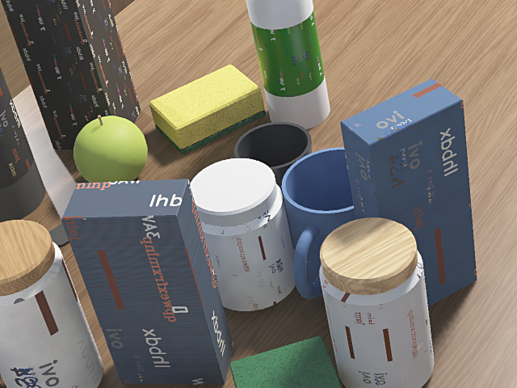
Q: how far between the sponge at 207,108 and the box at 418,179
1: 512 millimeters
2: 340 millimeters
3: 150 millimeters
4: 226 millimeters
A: 2
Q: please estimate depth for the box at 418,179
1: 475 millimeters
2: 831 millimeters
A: 2
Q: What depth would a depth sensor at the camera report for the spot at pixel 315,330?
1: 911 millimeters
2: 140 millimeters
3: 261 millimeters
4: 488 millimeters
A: 1
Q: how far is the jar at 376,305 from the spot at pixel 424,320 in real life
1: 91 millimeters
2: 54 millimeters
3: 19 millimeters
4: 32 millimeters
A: 2
